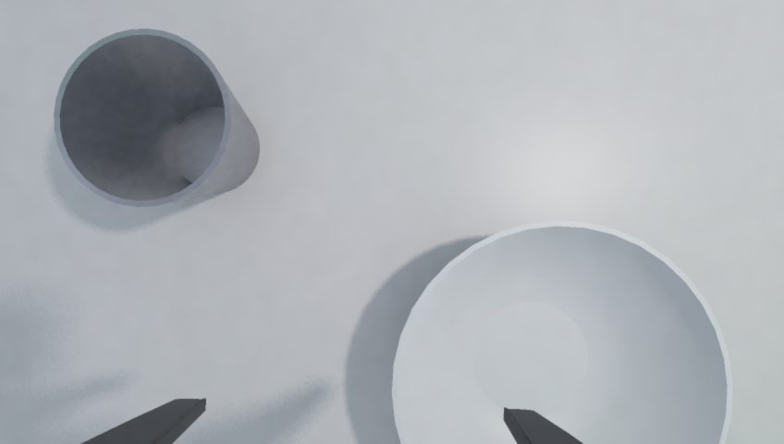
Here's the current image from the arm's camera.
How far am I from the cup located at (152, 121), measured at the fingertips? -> About 22.5 cm
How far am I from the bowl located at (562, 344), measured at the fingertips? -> About 19.2 cm
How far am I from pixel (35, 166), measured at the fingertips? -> About 29.7 cm
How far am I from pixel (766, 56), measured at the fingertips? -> About 35.1 cm
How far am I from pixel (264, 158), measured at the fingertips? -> About 19.9 cm
